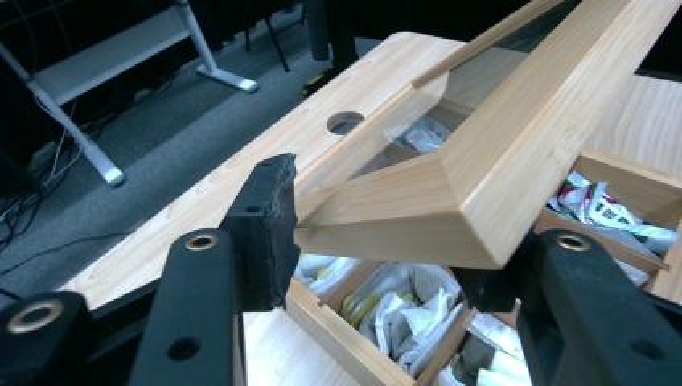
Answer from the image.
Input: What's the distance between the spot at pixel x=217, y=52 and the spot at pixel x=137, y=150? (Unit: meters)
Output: They're about 0.909 meters apart.
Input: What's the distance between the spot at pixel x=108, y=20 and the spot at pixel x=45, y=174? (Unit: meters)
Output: They're about 0.782 meters apart.
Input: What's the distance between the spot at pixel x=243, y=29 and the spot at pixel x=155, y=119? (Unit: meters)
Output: They're about 0.912 meters apart.
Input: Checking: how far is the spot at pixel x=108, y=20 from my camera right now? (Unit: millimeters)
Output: Roughly 1648 millimeters.
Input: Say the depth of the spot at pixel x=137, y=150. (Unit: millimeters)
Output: 1641 millimeters, roughly.
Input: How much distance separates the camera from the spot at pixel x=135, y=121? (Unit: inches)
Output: About 71.5 inches.
